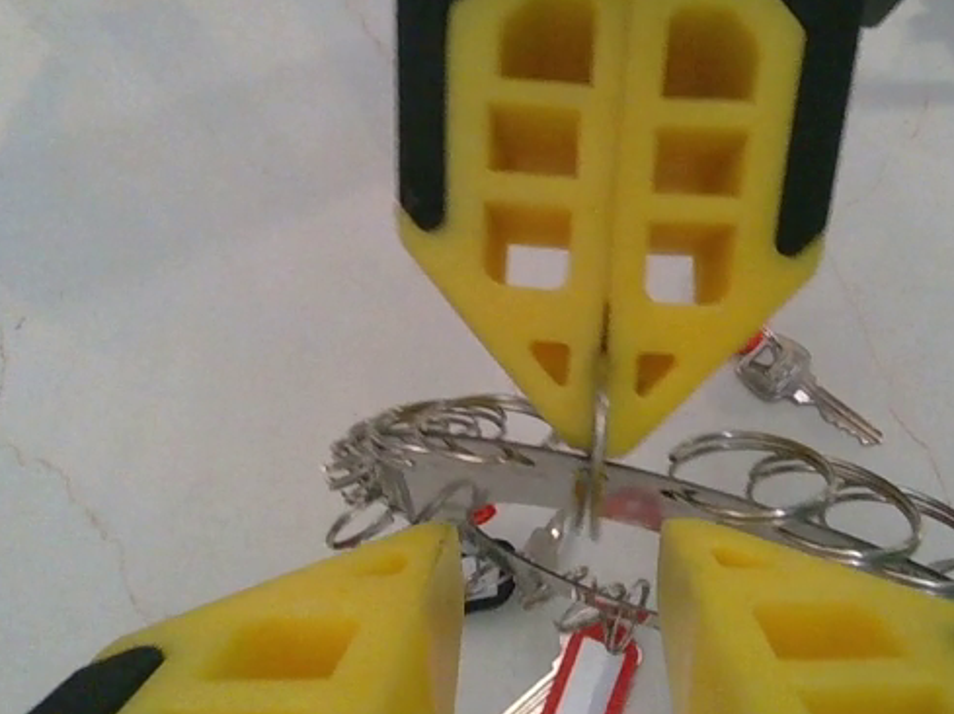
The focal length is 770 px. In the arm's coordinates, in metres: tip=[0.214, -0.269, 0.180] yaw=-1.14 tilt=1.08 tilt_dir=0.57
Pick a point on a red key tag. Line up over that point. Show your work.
Red key tag: pixel (594, 679)
Going straight down, the gripper lands at: (699, 707)
Gap right in the picture ≈ -0.030 m
Gap up in the picture ≈ 0.008 m
Picture right, in the arm's axes = (cos(yaw), sin(yaw)) = (cos(-1.14), sin(-1.14)) = (0.418, -0.909)
Picture up, in the arm's axes = (-sin(yaw), cos(yaw)) = (0.909, 0.418)
Move = gap right × picture right + gap up × picture up = -0.030 × (0.418, -0.909) + 0.008 × (0.909, 0.418) = (-0.005, 0.031) m
New position = tip + move = (0.214, -0.269) + (-0.005, 0.031) = (0.209, -0.238) m
Distance to move = √((-0.005)² + 0.031²) = 0.031 m
Already lined up (within 0.02 m)? 0.031 ≥ 0.02, so no
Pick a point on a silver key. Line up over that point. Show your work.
Silver key: pixel (775, 371)
Going straight down, the gripper lands at: (699, 707)
Gap right in the picture ≈ 0.040 m
Gap up in the picture ≈ 0.103 m
Picture right, in the arm's axes = (cos(yaw), sin(yaw)) = (cos(-1.14), sin(-1.14)) = (0.418, -0.909)
Picture up, in the arm's axes = (-sin(yaw), cos(yaw)) = (0.909, 0.418)
Move = gap right × picture right + gap up × picture up = 0.040 × (0.418, -0.909) + 0.103 × (0.909, 0.418) = (0.110, 0.007) m
New position = tip + move = (0.214, -0.269) + (0.110, 0.007) = (0.324, -0.262) m
Distance to move = √(0.110² + 0.007²) = 0.110 m
Already lined up (within 0.02 m)? 0.110 ≥ 0.02, so no
